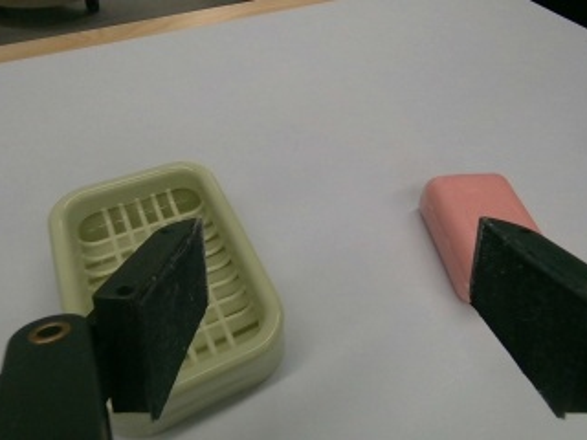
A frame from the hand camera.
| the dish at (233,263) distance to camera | 20 centimeters |
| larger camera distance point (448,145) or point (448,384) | point (448,145) |
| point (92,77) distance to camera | 32 centimeters |
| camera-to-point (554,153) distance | 31 centimeters |
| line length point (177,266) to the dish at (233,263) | 12 centimeters |
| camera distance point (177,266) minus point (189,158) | -19 centimeters |
